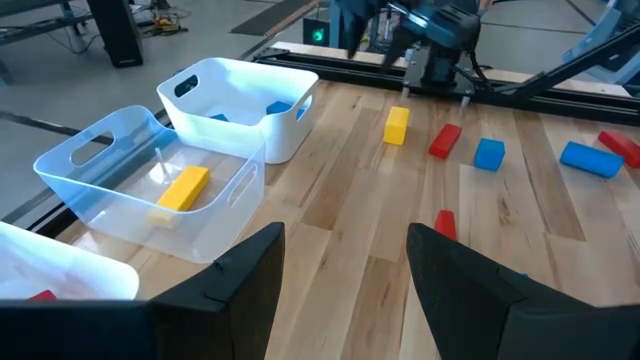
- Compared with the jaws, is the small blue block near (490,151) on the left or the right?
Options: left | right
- right
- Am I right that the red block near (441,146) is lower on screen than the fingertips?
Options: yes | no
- no
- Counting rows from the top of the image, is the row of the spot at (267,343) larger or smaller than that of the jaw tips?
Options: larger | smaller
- larger
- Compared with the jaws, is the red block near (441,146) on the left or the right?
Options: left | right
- right
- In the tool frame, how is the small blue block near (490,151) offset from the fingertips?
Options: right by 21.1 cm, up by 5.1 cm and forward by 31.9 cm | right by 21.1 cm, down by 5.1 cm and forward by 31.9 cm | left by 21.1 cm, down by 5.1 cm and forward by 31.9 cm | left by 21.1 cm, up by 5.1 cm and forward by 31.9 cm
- right by 21.1 cm, down by 5.1 cm and forward by 31.9 cm
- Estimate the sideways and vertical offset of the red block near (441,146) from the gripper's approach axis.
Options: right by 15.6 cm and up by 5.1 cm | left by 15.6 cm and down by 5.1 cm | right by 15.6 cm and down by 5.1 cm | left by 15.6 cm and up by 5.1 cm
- right by 15.6 cm and down by 5.1 cm
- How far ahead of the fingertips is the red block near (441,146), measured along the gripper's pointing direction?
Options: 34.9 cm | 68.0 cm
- 34.9 cm
